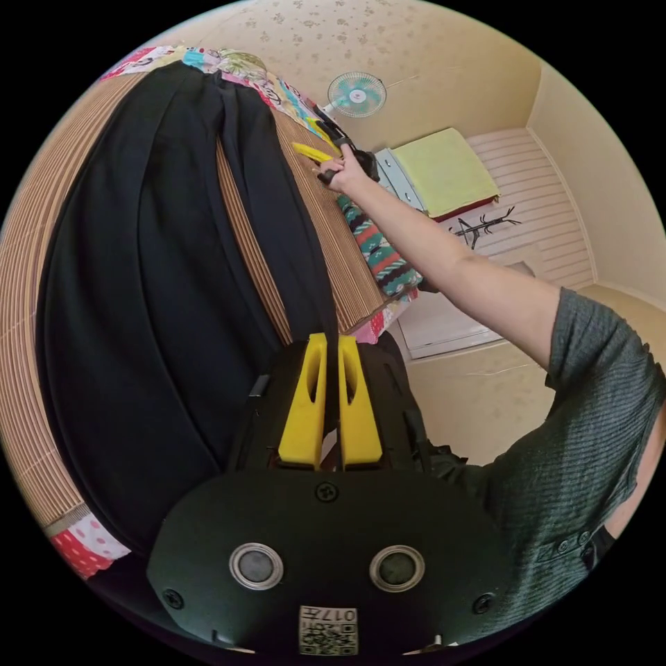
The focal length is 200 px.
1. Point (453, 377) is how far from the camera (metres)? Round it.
Around 1.42 m.
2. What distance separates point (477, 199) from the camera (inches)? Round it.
I'd say 59 in.
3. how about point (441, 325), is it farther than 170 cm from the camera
yes
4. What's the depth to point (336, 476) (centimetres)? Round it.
I'd say 5 cm.
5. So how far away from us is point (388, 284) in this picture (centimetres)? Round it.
Point (388, 284) sits about 58 cm away.
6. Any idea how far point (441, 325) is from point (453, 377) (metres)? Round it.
Looks like 1.44 m.
